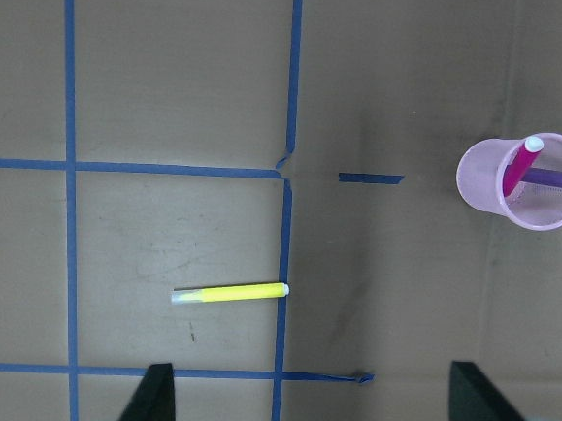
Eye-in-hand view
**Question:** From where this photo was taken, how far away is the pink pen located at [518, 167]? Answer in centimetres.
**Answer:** Roughly 41.5 centimetres

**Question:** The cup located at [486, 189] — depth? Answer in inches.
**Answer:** Roughly 17.3 inches

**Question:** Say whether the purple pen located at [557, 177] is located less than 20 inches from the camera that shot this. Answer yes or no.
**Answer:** Yes

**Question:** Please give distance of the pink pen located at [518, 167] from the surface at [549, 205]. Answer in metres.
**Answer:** Roughly 0.069 metres

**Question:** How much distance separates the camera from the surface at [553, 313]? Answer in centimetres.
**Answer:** Roughly 53.7 centimetres

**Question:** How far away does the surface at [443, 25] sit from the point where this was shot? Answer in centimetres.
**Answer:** Roughly 48.3 centimetres

